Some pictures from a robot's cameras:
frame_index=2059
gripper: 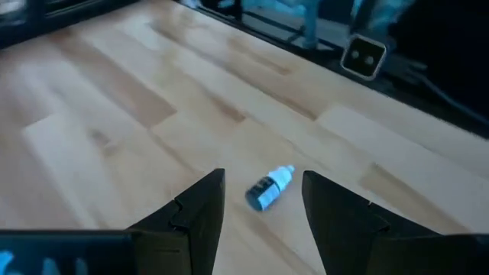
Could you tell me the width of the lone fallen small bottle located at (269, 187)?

0.8 inches

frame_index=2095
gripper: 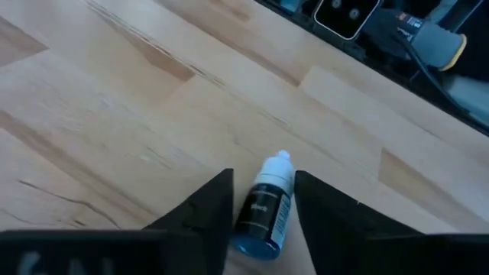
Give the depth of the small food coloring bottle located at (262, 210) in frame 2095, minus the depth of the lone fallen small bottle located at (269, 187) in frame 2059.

-5.0 inches

